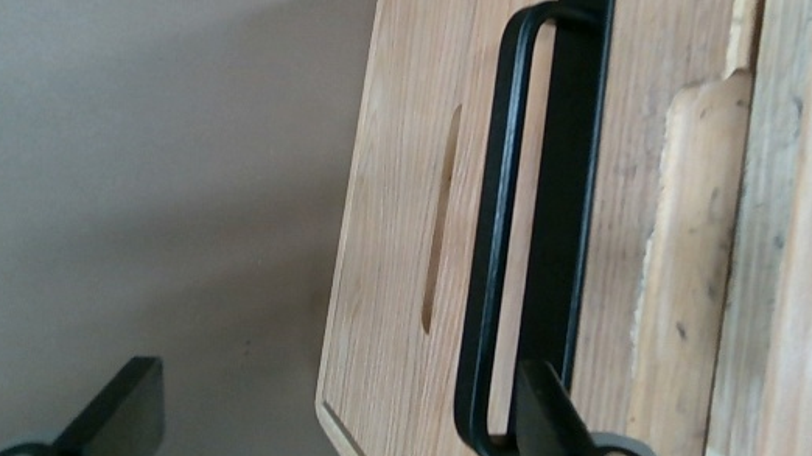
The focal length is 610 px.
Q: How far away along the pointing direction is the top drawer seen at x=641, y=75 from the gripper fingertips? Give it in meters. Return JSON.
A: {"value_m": 0.049}
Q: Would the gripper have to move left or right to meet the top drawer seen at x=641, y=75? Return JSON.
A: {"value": "right"}
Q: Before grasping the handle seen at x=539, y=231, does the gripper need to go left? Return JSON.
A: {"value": false}
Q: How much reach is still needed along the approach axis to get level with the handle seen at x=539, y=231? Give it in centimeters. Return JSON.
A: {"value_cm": 6.5}
